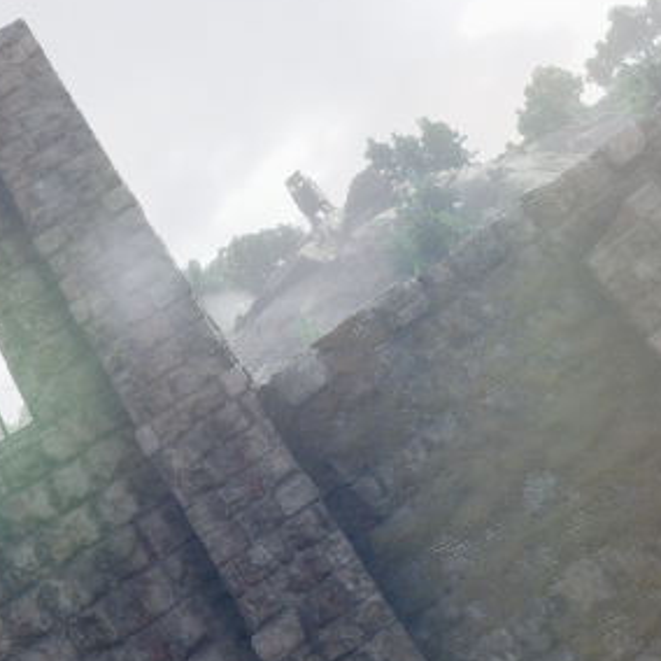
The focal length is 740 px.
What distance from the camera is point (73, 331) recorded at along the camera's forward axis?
8878mm

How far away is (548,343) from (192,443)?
4.23 meters

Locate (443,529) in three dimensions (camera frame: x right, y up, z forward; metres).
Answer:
(1.12, -2.03, 8.79)

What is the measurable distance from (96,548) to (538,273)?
19.5 ft

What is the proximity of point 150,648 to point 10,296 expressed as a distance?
13.8 ft

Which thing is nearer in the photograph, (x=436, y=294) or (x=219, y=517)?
(x=219, y=517)

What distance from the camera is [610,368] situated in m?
9.19

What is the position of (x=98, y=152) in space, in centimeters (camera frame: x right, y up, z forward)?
(-297, 227, 897)

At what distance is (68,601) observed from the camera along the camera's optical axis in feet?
27.4

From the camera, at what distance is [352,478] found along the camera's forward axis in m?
8.82

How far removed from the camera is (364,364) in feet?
29.6

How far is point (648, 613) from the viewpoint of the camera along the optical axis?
8781 millimetres

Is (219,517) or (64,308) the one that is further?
(64,308)

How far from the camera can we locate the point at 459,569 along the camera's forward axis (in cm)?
874

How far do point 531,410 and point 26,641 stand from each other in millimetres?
5996

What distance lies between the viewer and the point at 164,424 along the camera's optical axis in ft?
27.7

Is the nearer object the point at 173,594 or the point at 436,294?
the point at 173,594

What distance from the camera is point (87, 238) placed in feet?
28.8

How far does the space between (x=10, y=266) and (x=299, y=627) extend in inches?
206

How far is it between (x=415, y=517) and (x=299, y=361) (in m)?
2.04

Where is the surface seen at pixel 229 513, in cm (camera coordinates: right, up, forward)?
(-113, -186, 833)
